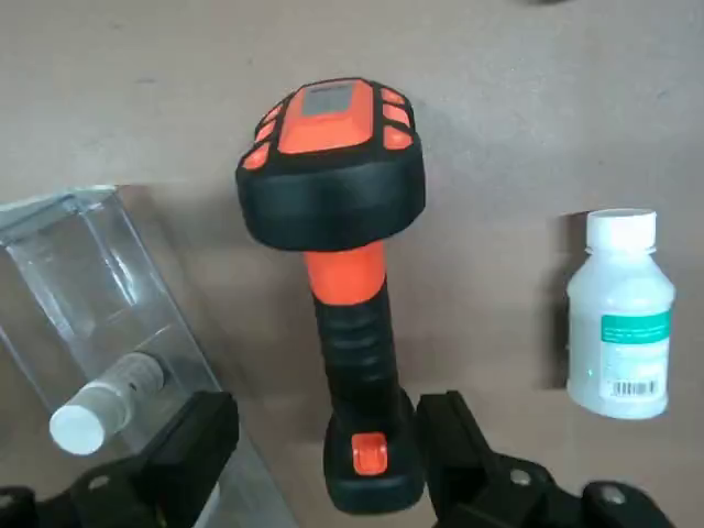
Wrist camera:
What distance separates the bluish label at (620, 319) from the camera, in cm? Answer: It's 19.7 centimeters away.
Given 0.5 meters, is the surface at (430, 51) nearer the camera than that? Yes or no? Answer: yes
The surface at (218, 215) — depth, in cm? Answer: Its depth is about 23.4 centimeters.
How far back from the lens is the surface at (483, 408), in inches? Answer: I'd say 10.0 inches.
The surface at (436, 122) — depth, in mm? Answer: Somewhere near 217 millimeters.
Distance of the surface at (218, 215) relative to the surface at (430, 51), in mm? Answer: It's about 139 millimeters.
